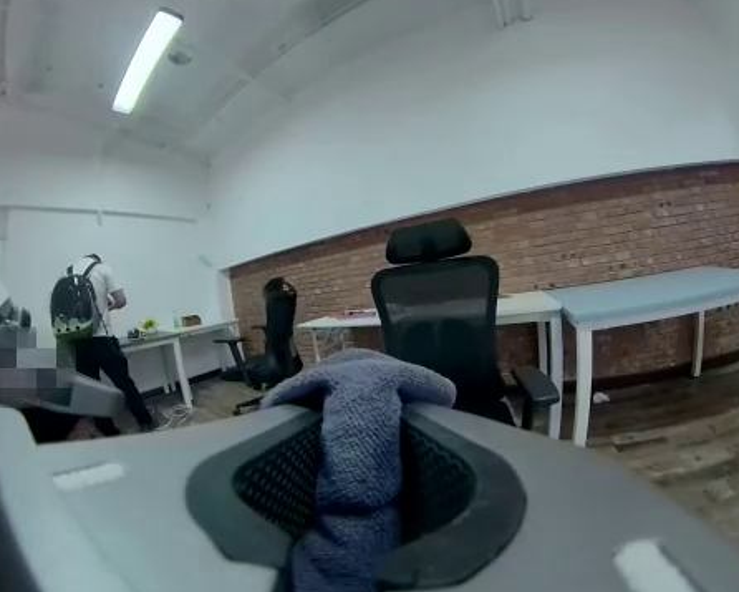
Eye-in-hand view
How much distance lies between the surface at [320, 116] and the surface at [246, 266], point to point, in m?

1.9 metres.

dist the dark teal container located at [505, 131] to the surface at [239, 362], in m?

Not in view.

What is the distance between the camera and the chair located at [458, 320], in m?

0.9 metres.

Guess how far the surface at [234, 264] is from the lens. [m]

2.8 metres.

